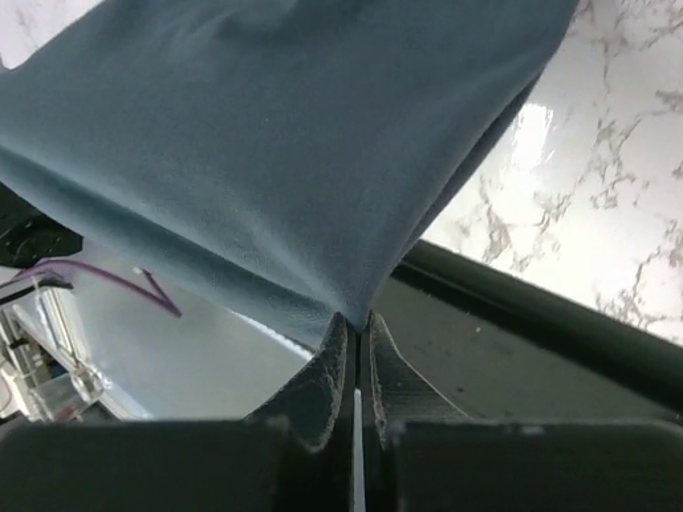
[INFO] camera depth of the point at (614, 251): 0.246 m.
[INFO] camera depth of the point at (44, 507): 0.032 m.
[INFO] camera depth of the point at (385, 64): 0.221 m.
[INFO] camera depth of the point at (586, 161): 0.237 m.
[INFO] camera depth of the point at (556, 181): 0.251 m.
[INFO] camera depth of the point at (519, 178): 0.264 m.
